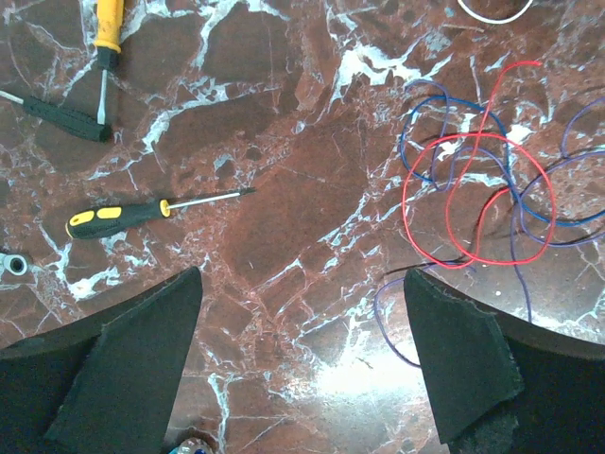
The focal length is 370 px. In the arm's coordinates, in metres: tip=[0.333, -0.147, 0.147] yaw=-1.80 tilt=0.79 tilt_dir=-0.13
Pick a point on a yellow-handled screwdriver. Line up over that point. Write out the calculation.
Yellow-handled screwdriver: pixel (106, 16)
Spot straight below the gripper: (315, 232)
Error right in the picture ≈ -0.163 m
Error up in the picture ≈ 0.171 m
Picture right, in the arm's axes = (cos(yaw), sin(yaw)) = (cos(-1.80), sin(-1.80)) = (-0.227, -0.974)
Picture up, in the arm's axes = (-sin(yaw), cos(yaw)) = (0.974, -0.227)
Move = error right × picture right + error up × picture up = -0.163 × (-0.227, -0.974) + 0.171 × (0.974, -0.227) = (0.204, 0.120) m
New position = tip + move = (0.333, -0.147) + (0.204, 0.120) = (0.537, -0.027) m
Distance to move = √(0.204² + 0.120²) = 0.237 m
Lined up already (within 0.02 m)? 0.237 ≥ 0.02, so no
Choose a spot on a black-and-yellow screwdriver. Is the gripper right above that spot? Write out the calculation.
Black-and-yellow screwdriver: pixel (104, 221)
Spot straight below the gripper: (315, 232)
Error right in the picture ≈ -0.169 m
Error up in the picture ≈ 0.010 m
Picture right, in the arm's axes = (cos(yaw), sin(yaw)) = (cos(-1.80), sin(-1.80)) = (-0.227, -0.974)
Picture up, in the arm's axes = (-sin(yaw), cos(yaw)) = (0.974, -0.227)
Move = error right × picture right + error up × picture up = -0.169 × (-0.227, -0.974) + 0.010 × (0.974, -0.227) = (0.048, 0.162) m
New position = tip + move = (0.333, -0.147) + (0.048, 0.162) = (0.381, 0.015) m
Distance to move = √(0.048² + 0.162²) = 0.169 m
Lined up (within 0.02 m)? 0.169 ≥ 0.02, so no
